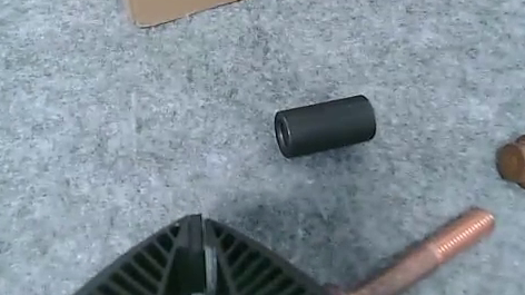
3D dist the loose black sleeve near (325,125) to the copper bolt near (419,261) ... 2.2 inches
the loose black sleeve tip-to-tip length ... 1.4 inches
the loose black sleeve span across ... 0.7 inches
